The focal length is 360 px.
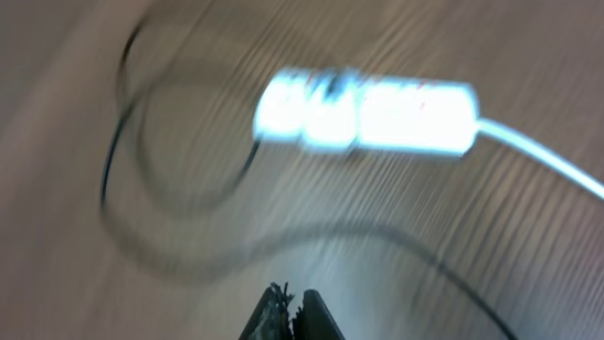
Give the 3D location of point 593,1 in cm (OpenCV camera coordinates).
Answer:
(29.7, -17.2, 36.5)

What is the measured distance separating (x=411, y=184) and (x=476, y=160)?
0.066 meters

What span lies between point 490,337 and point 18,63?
2.136 feet

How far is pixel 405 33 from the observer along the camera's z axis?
39.2 cm

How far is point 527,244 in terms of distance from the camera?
1.055 ft

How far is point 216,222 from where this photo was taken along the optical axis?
0.382m

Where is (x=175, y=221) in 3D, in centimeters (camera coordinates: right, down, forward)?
(-13.9, 5.6, 39.2)

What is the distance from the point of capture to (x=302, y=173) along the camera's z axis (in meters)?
0.378

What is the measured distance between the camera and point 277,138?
391mm

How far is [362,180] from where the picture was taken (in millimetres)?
365

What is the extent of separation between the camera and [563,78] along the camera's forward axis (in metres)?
0.352

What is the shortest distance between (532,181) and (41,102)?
0.585m

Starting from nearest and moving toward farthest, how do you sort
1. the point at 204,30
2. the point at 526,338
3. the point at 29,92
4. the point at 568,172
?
the point at 526,338
the point at 568,172
the point at 204,30
the point at 29,92

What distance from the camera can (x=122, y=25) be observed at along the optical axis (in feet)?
1.555

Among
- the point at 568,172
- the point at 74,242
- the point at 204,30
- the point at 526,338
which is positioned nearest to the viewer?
the point at 526,338

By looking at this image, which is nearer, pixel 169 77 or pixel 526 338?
pixel 526 338

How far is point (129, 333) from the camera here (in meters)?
0.371

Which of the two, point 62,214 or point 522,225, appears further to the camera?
point 62,214

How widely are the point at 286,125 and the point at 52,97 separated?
333 mm

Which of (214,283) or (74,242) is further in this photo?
(74,242)

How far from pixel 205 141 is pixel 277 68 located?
4.61 inches

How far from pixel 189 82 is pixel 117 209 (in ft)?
0.560

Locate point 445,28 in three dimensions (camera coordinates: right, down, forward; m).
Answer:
(0.155, -0.153, 0.386)
